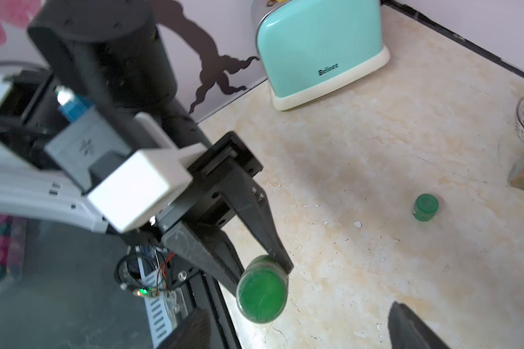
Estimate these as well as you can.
Q: How far forward along the gripper's pointing direction does the lid at pixel x=262, y=286 sit relative to the gripper's fingertips, in centimetres? Leave out the unit.
A: 4.6
Q: sideways move needed to align with the lid at pixel x=262, y=286, in centimetres? Leave out the unit. Positive means left.
A: +2.3
